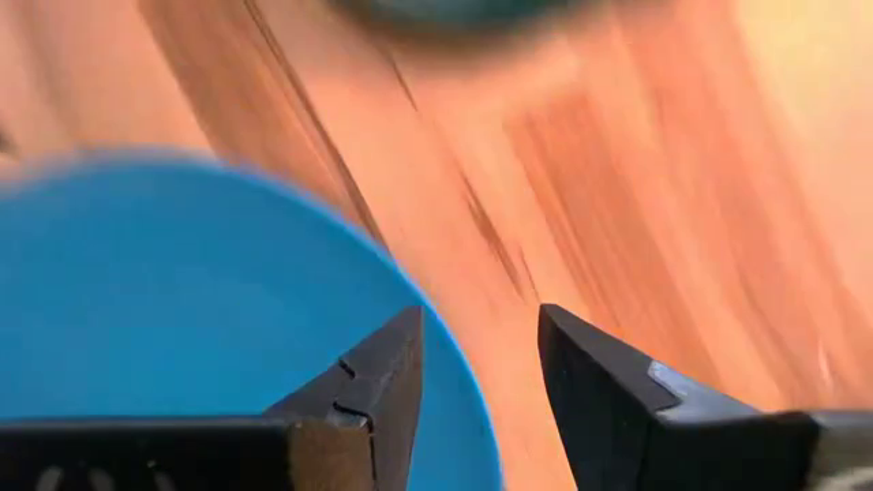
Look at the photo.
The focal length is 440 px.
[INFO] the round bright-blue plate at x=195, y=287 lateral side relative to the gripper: left
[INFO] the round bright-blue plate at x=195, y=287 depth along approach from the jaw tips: 5.4 cm
